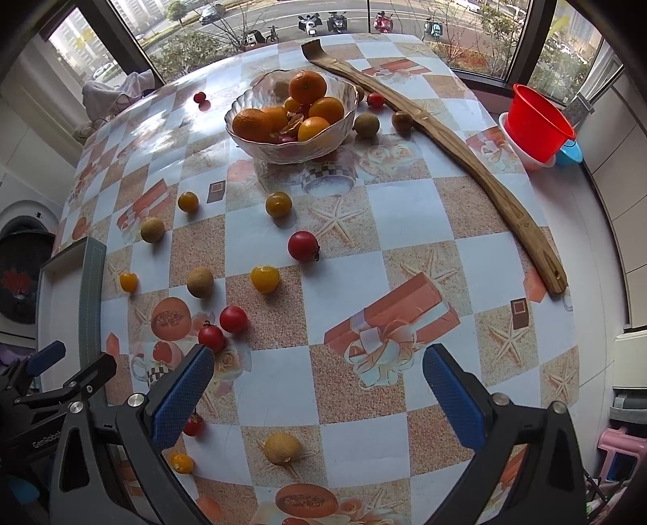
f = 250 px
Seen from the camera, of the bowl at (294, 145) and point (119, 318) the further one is point (119, 318).
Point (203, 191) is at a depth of 23.3 cm.
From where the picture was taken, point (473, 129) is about 20.6 cm away.
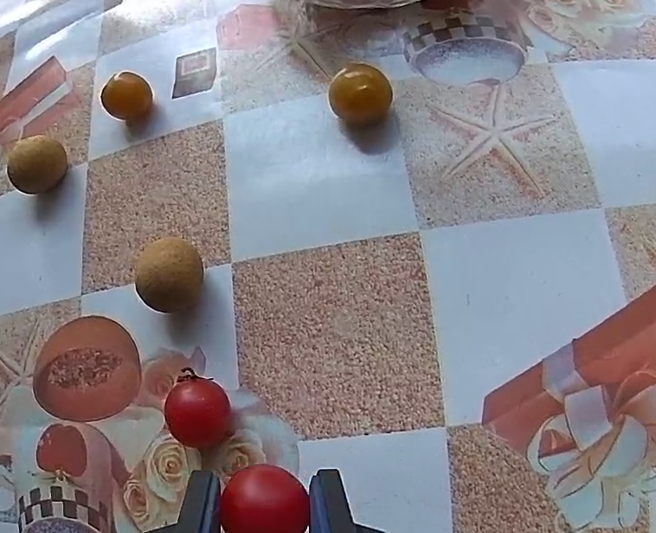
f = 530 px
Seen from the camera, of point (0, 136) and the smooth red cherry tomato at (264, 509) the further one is point (0, 136).
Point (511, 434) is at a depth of 14.9 cm.
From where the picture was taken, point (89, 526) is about 16.6 cm away.
